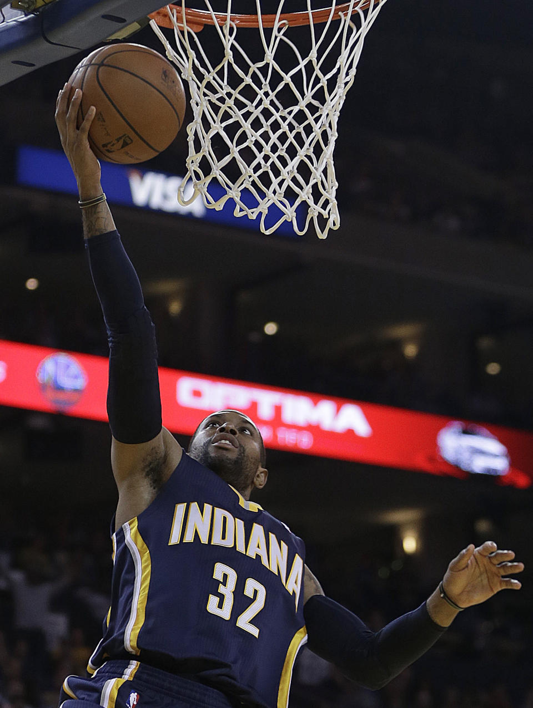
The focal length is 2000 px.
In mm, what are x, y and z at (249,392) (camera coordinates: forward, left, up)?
(23815, 202, -457)

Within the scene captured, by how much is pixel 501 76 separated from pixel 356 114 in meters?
3.55

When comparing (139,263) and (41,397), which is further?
(139,263)

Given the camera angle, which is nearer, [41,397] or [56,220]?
[41,397]

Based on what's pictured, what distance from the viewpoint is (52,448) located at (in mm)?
27127

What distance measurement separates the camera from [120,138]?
5.23m

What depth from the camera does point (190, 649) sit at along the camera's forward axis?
4.84 metres

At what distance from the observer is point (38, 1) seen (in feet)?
17.1

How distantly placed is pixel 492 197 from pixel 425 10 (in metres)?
4.81

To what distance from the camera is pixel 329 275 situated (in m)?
29.7

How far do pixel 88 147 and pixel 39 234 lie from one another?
70.4 ft

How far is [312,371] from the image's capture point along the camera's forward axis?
26397 mm

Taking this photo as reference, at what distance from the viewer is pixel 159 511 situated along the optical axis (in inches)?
206

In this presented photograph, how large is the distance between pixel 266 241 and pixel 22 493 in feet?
18.6

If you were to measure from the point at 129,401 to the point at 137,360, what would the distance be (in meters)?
0.11

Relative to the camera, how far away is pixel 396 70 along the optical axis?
3029 cm

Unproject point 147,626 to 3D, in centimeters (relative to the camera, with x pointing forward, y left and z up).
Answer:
(486, 29, -66)

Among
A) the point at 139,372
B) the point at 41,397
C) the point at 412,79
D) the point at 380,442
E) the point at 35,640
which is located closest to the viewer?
the point at 139,372

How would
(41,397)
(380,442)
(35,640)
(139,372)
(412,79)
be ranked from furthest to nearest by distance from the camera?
(412,79), (380,442), (41,397), (35,640), (139,372)

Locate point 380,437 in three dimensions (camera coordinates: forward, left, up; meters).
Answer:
(25.20, -1.43, -1.05)

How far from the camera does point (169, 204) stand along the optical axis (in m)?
24.3

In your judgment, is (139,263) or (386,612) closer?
(386,612)

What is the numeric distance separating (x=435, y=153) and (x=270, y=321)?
12.2 feet
